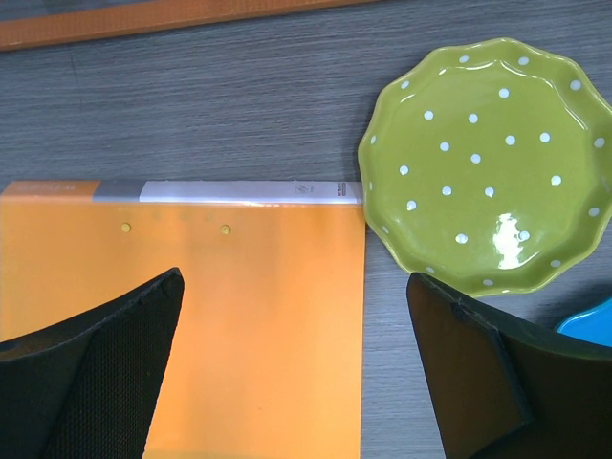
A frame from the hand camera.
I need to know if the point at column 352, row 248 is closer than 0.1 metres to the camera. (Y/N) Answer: N
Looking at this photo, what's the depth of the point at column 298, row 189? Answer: 0.308 metres
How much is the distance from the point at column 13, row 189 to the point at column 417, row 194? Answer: 0.350 metres
